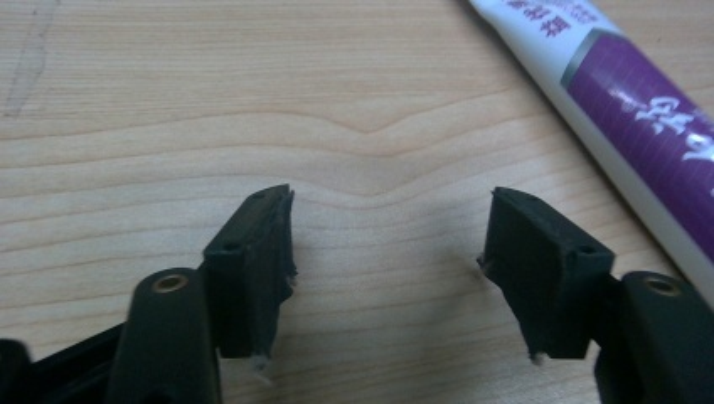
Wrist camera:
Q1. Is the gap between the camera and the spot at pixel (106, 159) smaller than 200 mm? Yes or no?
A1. Yes.

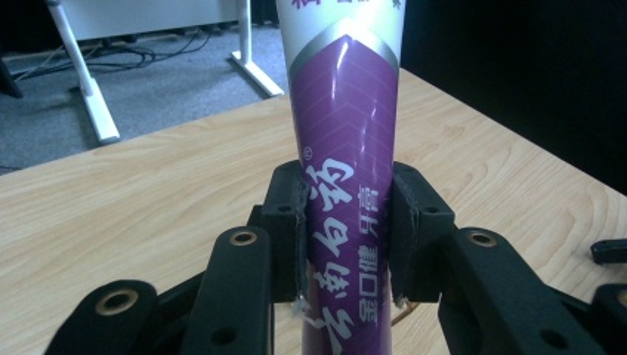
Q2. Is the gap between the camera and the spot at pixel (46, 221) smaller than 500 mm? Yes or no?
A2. Yes.

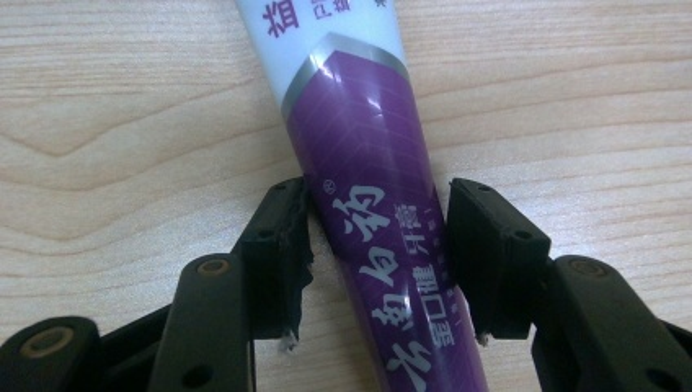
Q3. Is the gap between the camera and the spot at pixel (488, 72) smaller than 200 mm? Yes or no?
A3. Yes.

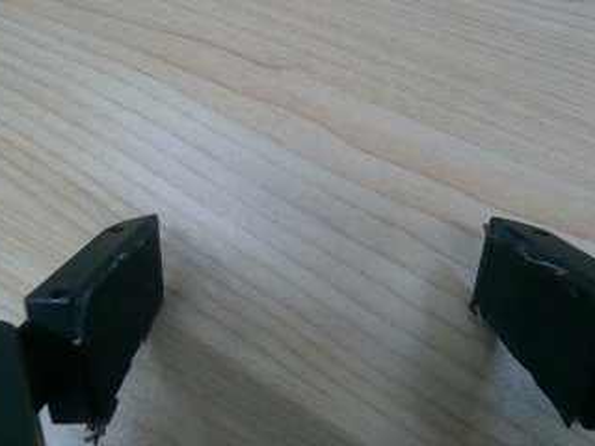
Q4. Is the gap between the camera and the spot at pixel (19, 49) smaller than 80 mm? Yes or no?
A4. No.

